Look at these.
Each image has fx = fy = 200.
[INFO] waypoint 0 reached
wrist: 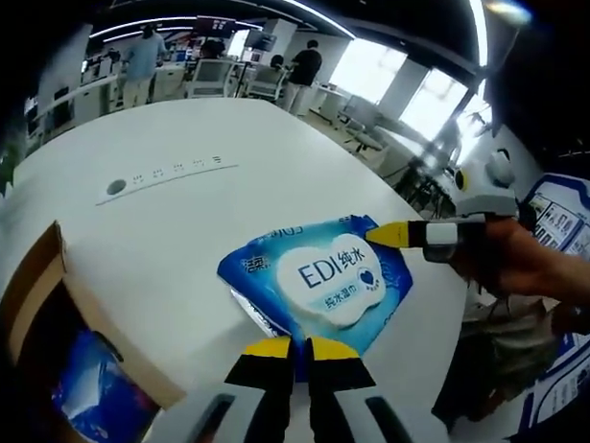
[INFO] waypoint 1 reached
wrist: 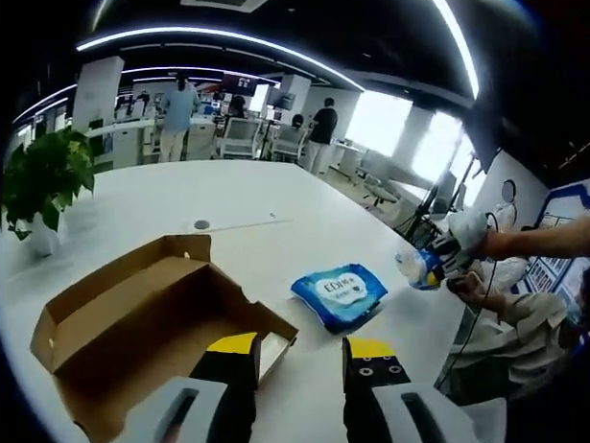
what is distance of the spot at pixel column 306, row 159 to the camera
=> The camera is 3421 millimetres from the spot at pixel column 306, row 159.
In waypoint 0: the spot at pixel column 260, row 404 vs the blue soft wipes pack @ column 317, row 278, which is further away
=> I think the blue soft wipes pack @ column 317, row 278.
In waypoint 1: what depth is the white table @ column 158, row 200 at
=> About 521 millimetres.
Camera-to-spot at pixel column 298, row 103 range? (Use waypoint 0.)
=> Its depth is about 2932 millimetres.
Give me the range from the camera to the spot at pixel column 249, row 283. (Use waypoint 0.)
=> Maybe 110 millimetres.
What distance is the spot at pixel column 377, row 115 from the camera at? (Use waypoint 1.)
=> About 4040 millimetres from the camera.
